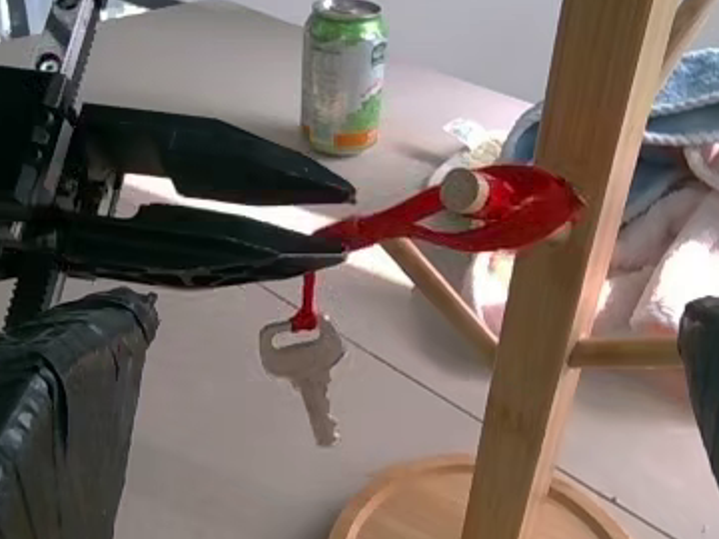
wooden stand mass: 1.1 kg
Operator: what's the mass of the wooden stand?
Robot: 1.1 kg
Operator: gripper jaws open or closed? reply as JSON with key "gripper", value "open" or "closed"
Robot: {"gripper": "open"}
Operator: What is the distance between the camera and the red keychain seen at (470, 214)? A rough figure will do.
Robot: 17 cm
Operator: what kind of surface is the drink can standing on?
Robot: a plain light grey tabletop
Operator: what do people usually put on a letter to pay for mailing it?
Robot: a postage stamp
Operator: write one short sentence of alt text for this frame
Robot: Black gripper jaws next to a red strap with a key, looped over a peg on a wooden stand.
